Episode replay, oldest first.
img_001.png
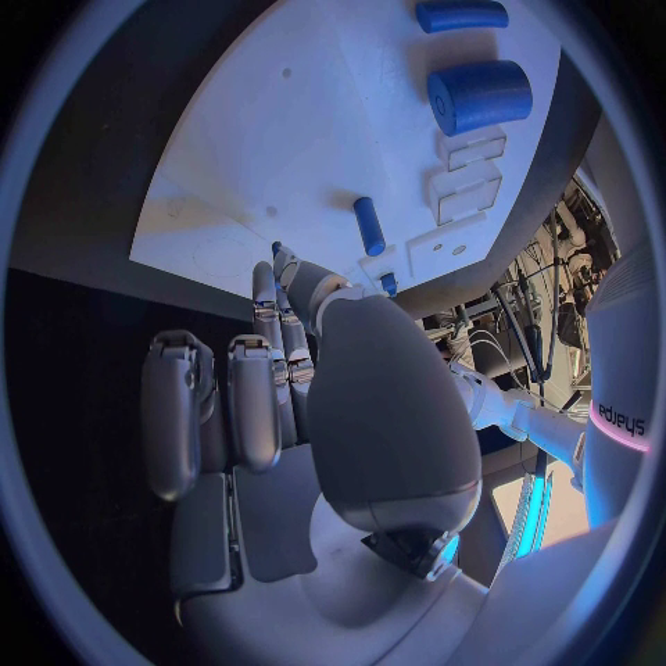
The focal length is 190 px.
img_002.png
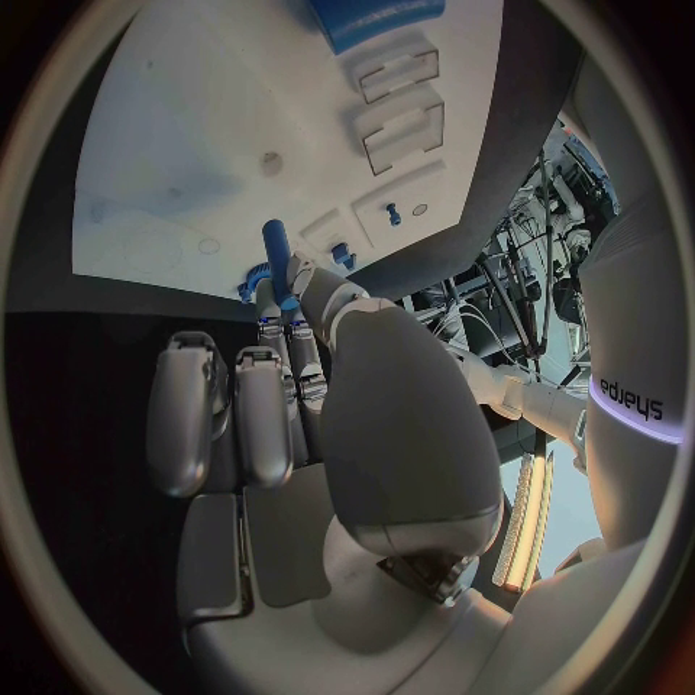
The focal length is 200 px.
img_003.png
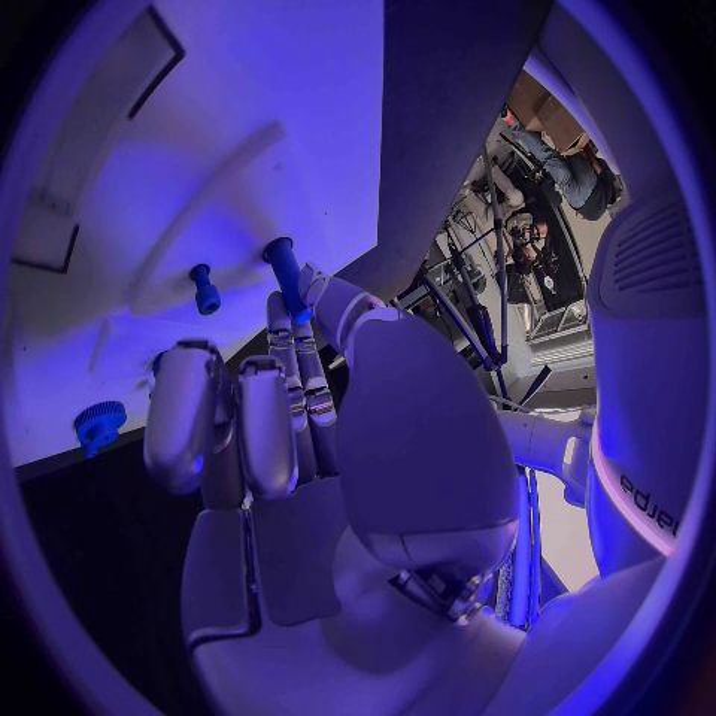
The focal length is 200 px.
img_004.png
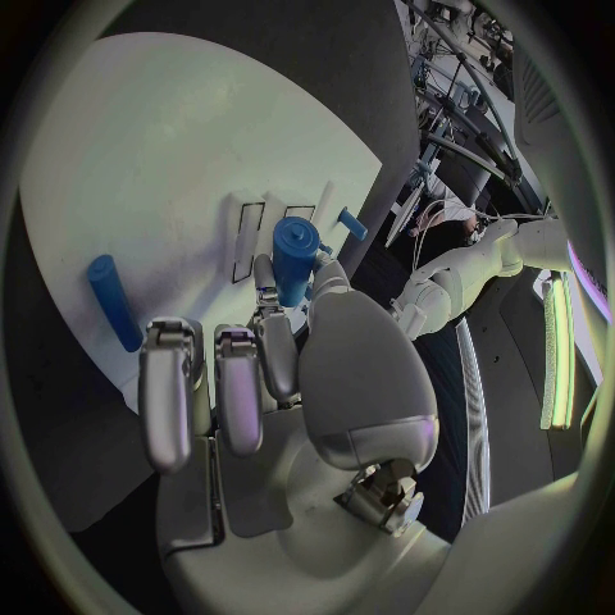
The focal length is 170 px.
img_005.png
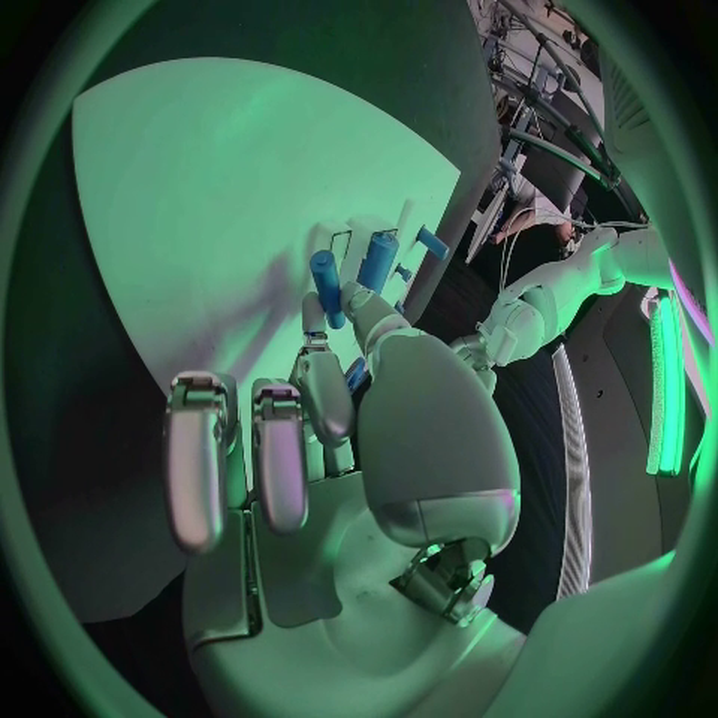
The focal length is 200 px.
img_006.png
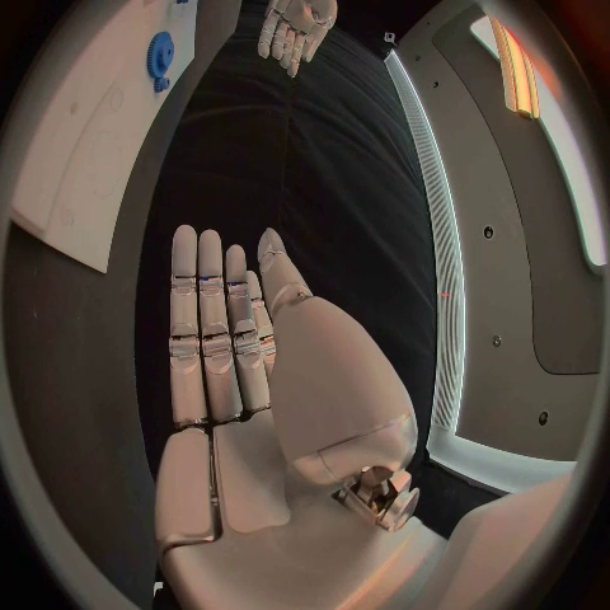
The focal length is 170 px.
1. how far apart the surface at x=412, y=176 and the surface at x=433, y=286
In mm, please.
717
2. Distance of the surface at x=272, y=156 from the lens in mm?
570
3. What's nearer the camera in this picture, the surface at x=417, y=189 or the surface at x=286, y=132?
surface at x=286, y=132
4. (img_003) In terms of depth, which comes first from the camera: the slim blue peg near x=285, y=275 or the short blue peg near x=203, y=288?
short blue peg
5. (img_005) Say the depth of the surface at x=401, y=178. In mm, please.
148
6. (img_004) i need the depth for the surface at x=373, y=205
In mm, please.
352
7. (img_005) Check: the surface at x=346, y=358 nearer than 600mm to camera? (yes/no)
Yes.
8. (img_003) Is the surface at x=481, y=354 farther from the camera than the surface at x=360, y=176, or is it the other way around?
surface at x=481, y=354
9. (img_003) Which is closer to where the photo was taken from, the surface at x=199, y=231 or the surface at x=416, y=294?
surface at x=199, y=231
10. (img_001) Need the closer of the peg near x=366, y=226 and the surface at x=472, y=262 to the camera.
peg near x=366, y=226
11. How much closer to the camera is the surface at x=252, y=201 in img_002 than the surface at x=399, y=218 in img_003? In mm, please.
45
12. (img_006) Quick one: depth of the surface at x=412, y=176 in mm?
1038
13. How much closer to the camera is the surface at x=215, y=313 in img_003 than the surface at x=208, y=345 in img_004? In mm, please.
33
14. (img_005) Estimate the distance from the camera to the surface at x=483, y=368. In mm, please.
345
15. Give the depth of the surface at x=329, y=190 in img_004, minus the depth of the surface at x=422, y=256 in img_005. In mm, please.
-136
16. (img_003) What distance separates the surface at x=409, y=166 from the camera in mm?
127
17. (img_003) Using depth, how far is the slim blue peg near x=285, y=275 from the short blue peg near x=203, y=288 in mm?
48
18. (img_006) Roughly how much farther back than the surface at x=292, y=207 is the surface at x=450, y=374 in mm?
366
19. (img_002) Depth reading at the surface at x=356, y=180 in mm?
166
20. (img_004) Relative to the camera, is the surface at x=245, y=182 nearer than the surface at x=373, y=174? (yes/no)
Yes.
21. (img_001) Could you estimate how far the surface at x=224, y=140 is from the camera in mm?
78
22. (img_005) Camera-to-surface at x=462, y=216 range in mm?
402
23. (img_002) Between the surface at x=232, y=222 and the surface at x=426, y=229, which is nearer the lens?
surface at x=232, y=222
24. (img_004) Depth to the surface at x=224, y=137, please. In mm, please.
69
